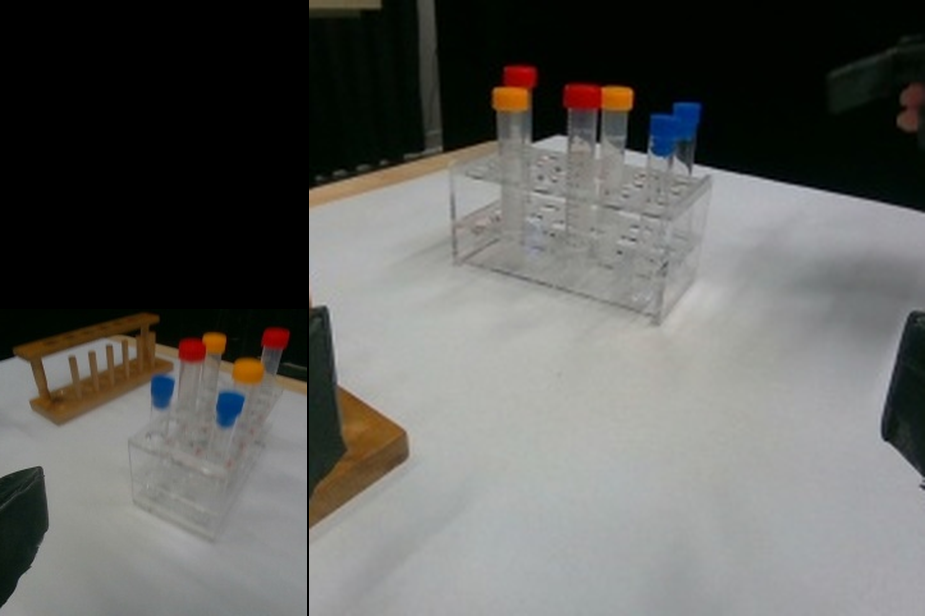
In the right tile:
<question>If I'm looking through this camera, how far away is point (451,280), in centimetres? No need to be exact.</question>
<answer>37 centimetres</answer>
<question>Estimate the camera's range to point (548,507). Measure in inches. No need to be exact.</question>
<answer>8 inches</answer>
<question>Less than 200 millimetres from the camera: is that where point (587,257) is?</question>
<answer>no</answer>
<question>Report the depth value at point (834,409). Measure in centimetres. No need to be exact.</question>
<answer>29 centimetres</answer>
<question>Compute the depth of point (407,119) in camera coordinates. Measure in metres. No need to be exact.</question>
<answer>2.56 metres</answer>
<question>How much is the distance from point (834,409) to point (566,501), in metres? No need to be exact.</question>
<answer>0.15 metres</answer>
